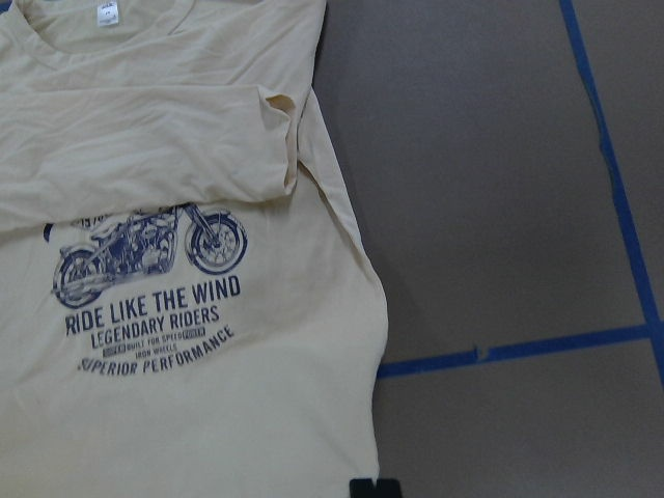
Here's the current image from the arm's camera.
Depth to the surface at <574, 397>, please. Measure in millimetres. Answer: 345 mm
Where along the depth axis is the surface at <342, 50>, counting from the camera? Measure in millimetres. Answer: 418 mm
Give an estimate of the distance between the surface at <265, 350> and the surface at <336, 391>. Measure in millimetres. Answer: 64 mm
